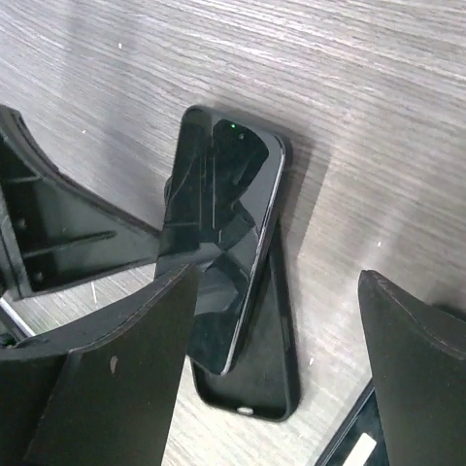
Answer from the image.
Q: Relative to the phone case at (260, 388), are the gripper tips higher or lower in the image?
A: The gripper tips are higher in the image.
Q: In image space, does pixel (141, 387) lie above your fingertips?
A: No.
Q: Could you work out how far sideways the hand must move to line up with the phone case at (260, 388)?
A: I'd say 1 cm to the left.
